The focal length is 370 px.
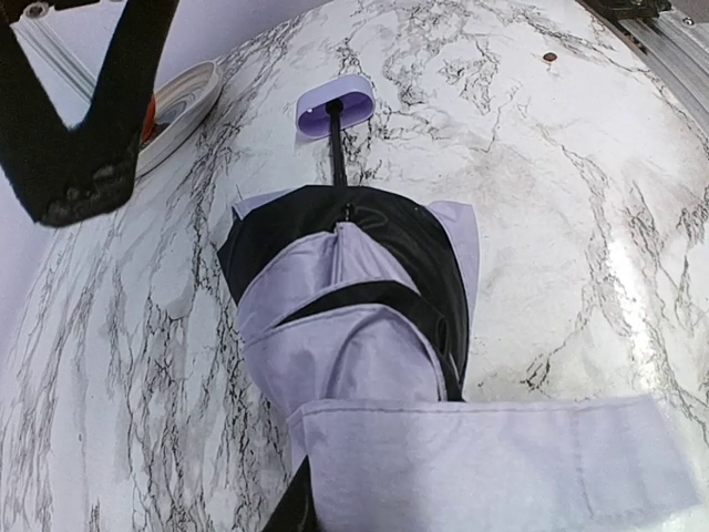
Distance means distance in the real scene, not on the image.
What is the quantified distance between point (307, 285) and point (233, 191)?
0.616 ft

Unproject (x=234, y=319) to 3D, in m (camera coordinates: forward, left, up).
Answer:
(0.192, 0.068, -0.025)

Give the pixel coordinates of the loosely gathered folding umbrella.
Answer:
(342, 320)

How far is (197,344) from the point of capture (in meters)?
0.20

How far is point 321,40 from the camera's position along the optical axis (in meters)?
0.34

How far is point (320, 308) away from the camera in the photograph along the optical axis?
0.283ft

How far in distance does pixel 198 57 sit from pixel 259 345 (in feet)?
2.07

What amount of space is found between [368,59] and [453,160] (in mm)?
154

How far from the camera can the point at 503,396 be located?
0.12 meters

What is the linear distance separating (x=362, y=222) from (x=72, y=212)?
0.07m

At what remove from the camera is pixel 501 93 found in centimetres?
19.7

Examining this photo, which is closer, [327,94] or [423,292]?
[423,292]

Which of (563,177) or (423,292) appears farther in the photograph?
(563,177)

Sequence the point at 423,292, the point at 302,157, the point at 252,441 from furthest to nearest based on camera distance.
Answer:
the point at 302,157 → the point at 252,441 → the point at 423,292

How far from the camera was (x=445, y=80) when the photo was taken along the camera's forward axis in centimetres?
22.2

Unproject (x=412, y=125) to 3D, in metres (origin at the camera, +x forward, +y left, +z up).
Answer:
(0.211, -0.031, 0.088)

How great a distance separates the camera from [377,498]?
0.197 feet

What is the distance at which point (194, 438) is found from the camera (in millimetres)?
166
